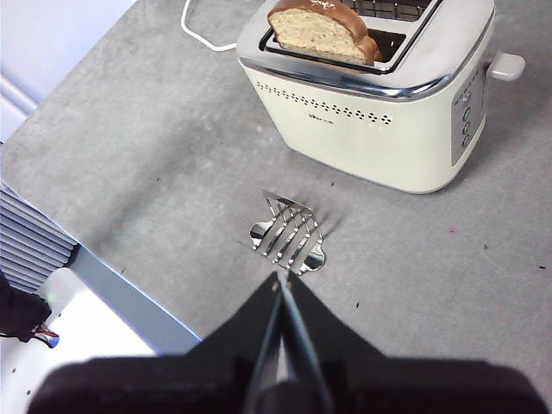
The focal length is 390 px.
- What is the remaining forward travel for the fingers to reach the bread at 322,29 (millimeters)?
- About 280mm
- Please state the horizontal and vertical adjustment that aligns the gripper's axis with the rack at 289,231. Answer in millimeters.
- Right by 8mm and down by 141mm
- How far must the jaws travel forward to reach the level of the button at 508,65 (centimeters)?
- About 26.6cm
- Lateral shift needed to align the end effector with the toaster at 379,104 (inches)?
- Right by 3.3in
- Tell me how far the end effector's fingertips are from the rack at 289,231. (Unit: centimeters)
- About 38.0cm
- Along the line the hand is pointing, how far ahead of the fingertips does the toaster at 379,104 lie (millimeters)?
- About 243mm
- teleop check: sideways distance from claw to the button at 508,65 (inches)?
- Right by 7.9in
